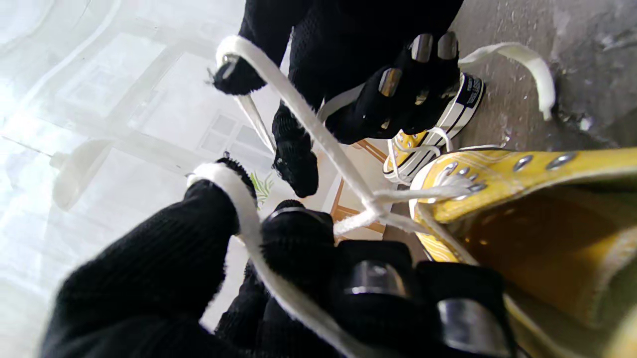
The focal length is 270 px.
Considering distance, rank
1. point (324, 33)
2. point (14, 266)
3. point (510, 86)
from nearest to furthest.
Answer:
point (324, 33) < point (510, 86) < point (14, 266)

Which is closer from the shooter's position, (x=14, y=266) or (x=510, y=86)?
(x=510, y=86)

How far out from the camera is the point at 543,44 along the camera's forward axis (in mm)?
207

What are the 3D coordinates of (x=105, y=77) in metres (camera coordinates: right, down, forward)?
(-0.395, -0.224, 0.523)

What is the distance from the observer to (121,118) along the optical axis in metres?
0.510

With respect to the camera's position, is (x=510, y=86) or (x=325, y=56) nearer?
(x=325, y=56)

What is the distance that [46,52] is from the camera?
52.1 cm

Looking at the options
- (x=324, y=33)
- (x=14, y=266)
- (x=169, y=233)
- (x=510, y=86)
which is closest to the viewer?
(x=169, y=233)

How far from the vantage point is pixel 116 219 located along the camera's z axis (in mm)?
469

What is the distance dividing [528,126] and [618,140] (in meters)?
0.076

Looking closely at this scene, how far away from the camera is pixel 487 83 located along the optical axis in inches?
11.34

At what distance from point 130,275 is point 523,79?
0.286 meters

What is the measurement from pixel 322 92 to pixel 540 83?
14.7 centimetres

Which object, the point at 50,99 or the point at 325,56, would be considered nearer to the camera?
the point at 325,56

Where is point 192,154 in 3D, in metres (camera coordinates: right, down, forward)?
(-0.215, -0.070, 0.500)

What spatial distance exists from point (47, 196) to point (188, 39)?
397 millimetres

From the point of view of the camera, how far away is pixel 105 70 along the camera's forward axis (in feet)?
1.725

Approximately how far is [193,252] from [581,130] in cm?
19.0

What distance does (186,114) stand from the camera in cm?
51.9

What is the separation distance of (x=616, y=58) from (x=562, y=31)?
7.5 centimetres

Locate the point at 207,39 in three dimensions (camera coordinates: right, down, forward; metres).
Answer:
(-0.210, -0.320, 0.563)

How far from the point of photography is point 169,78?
21.02 inches

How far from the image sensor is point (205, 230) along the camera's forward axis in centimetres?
6.5
